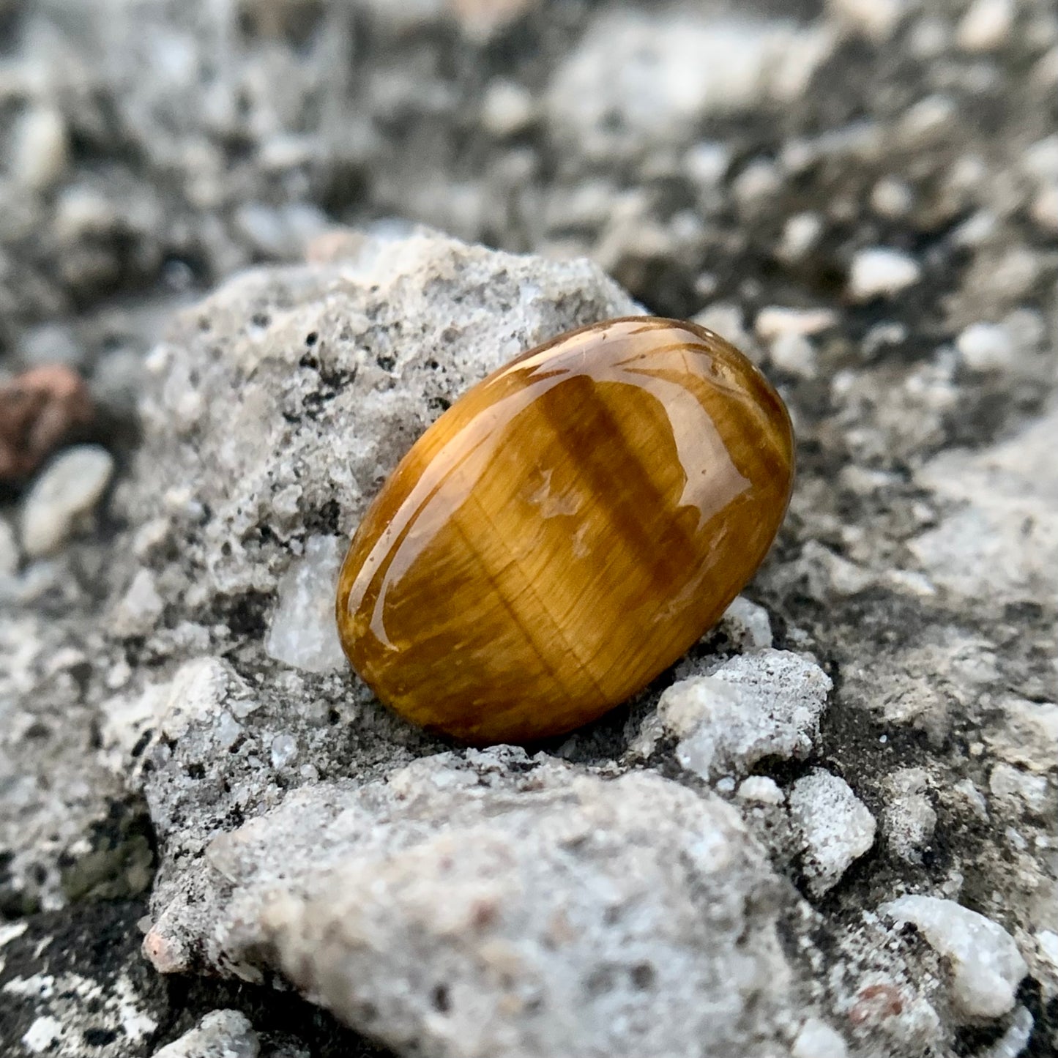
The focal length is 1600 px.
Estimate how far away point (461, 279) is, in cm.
6.8
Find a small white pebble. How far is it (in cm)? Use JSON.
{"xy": [966, 951], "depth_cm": 5.6}
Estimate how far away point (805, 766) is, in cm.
6.0
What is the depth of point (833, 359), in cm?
7.8
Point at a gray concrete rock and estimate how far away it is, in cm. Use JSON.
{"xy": [742, 712], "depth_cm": 6.0}
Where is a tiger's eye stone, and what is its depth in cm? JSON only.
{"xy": [565, 529], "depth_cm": 6.0}
